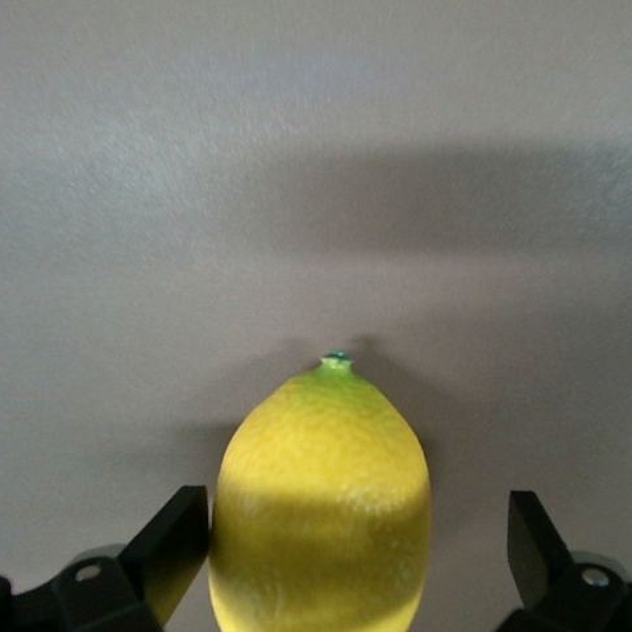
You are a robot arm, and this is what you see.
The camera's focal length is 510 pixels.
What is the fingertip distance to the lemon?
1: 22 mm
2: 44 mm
2
